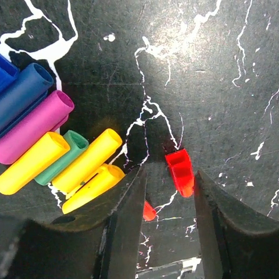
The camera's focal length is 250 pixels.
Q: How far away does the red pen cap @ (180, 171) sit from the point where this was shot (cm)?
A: 15.0 cm.
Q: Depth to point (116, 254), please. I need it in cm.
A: 8.0 cm.
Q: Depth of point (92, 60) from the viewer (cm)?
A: 11.2 cm.
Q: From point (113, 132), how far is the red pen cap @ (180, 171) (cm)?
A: 4.8 cm.
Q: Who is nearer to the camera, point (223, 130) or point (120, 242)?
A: Point (120, 242).
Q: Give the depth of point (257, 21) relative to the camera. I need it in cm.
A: 11.4 cm.
